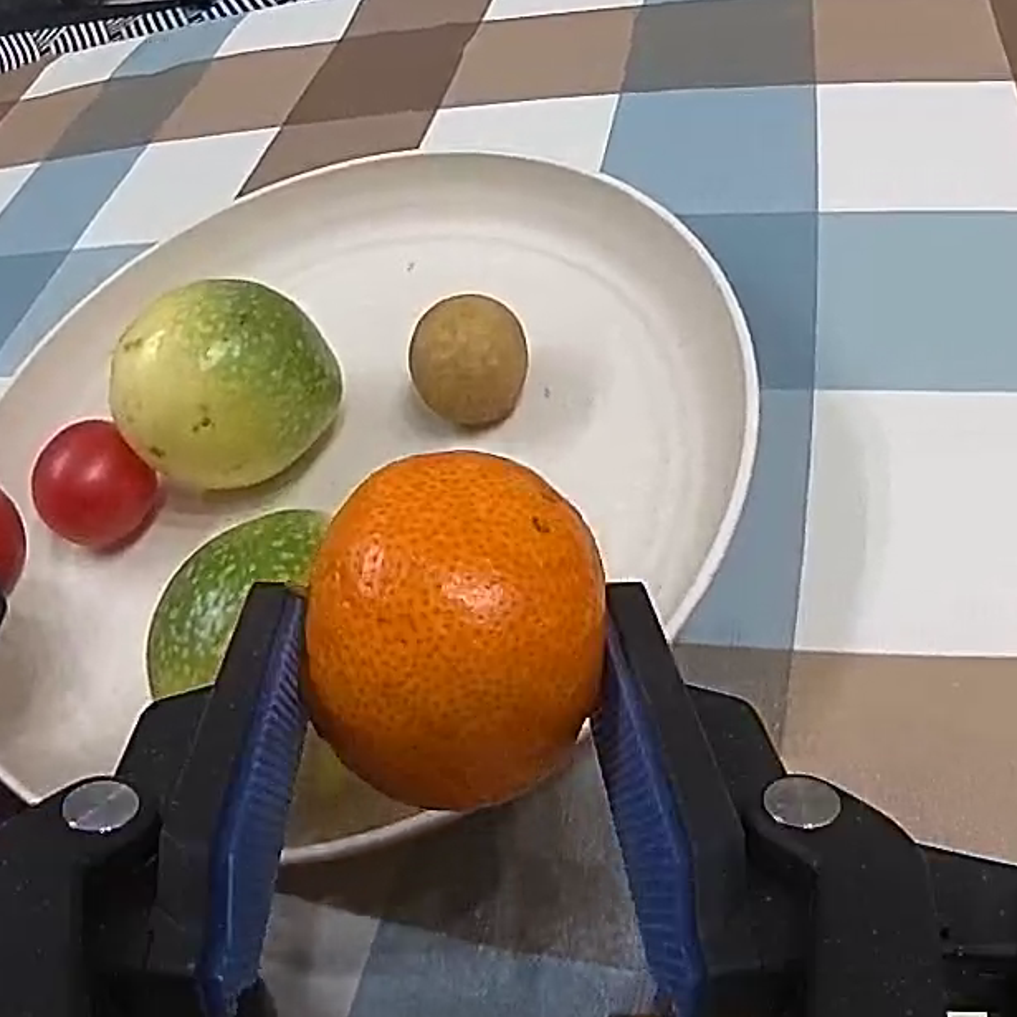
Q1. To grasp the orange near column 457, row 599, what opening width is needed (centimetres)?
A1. Measured across, the orange near column 457, row 599 comes to 3.2 cm.

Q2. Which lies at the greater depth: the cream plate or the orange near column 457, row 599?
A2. Given the cream plate and the orange near column 457, row 599, the farther one from the lens is the cream plate.

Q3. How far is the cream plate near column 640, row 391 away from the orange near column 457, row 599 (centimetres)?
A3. Straight-line distance, the cream plate near column 640, row 391 to the orange near column 457, row 599: 13.5 cm.

